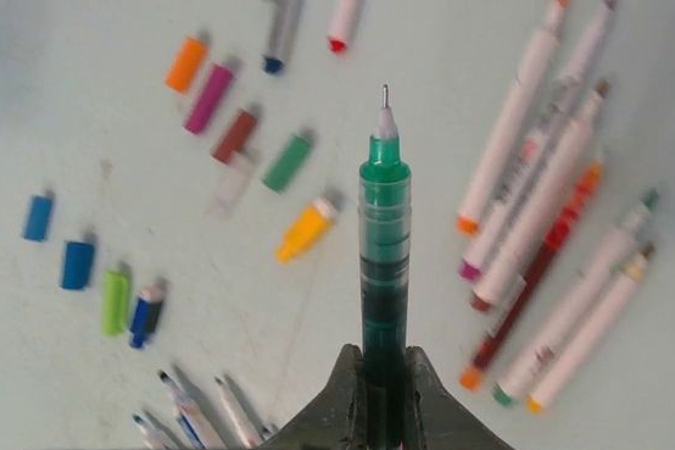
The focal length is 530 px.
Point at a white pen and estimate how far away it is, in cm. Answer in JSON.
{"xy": [598, 322], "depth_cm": 22.2}
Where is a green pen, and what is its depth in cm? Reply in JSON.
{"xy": [383, 171], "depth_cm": 9.4}
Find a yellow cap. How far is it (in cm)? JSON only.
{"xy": [314, 220], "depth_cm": 26.9}
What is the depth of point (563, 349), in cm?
22.8
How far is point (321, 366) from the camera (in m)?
0.285
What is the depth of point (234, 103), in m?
0.297
